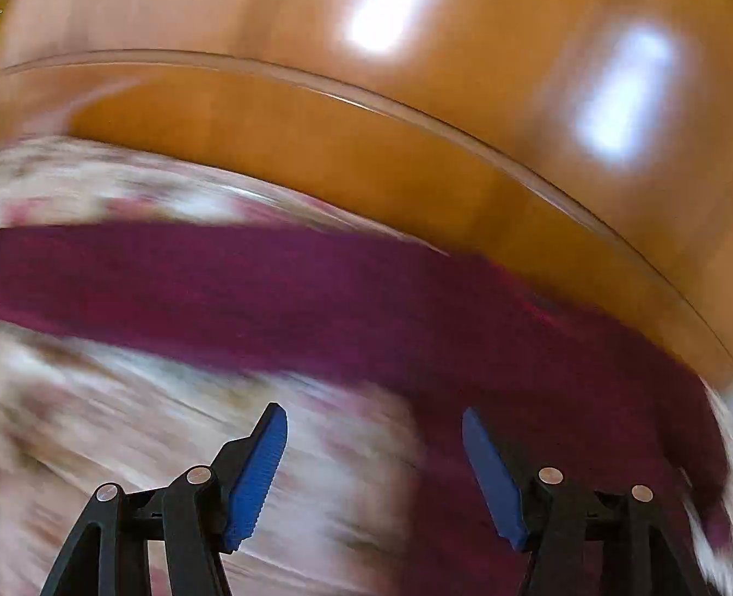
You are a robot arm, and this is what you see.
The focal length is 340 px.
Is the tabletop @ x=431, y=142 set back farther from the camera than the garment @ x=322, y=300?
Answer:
Yes
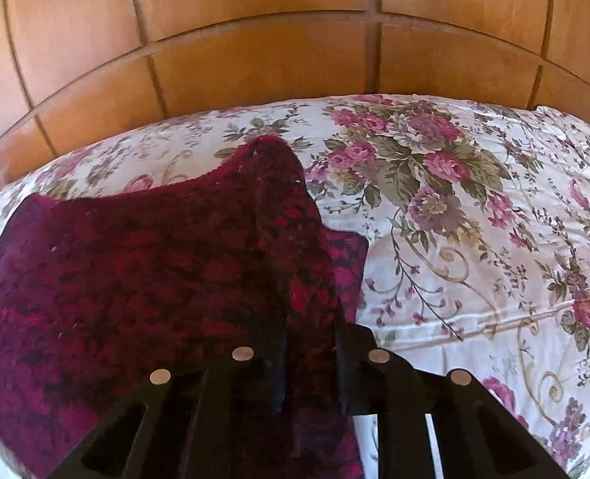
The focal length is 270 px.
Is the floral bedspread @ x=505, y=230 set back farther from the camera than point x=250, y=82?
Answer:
No
